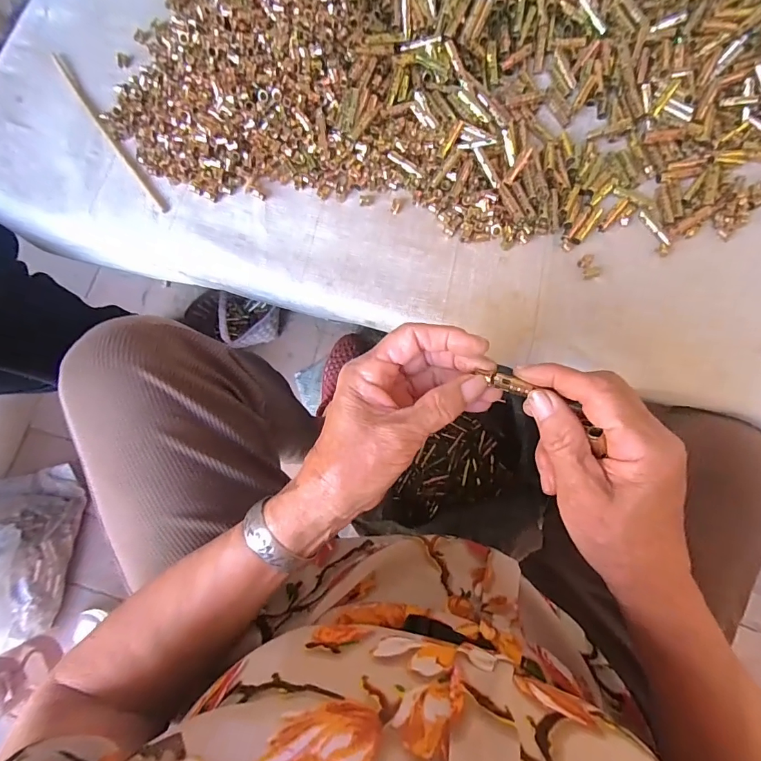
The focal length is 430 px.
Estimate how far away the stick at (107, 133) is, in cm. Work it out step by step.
Endpoints: (52, 53), (166, 213)
Real size ≈ 19.1 cm
Size in pixels = √((166 - 52)² + (213 - 53)²) = 196 px
Distance = focal length · real size / size in pixels = 430 · 19.1 / 196 = 41.9 cm
